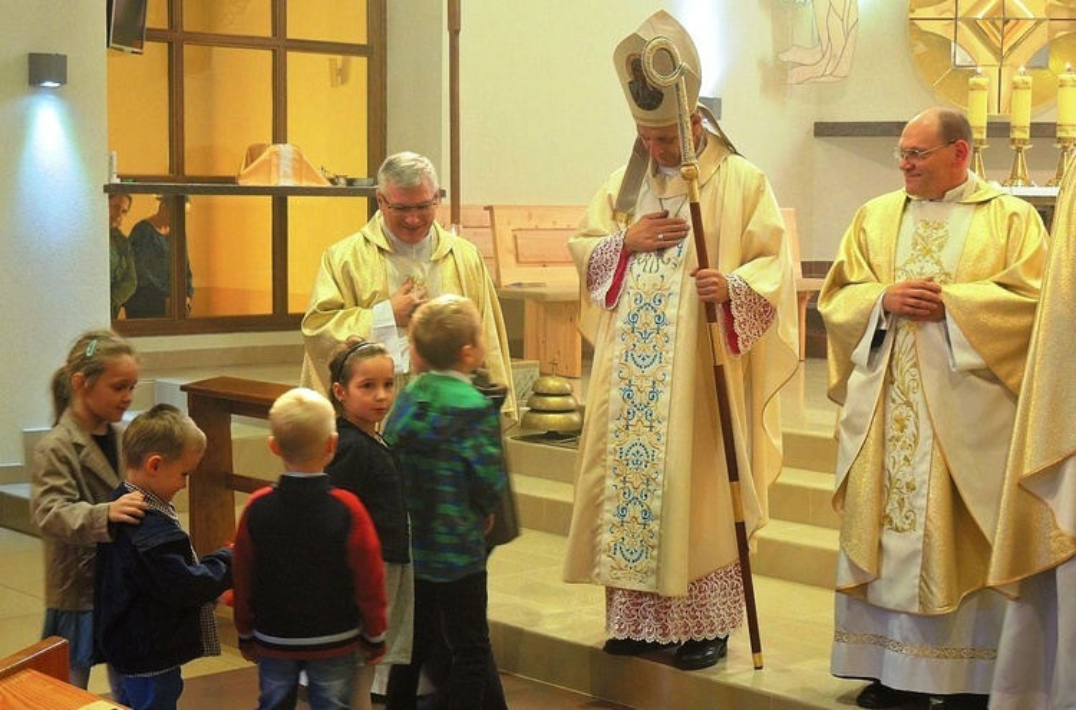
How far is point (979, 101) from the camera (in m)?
6.336
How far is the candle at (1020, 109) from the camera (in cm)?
656.6
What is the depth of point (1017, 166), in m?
6.676
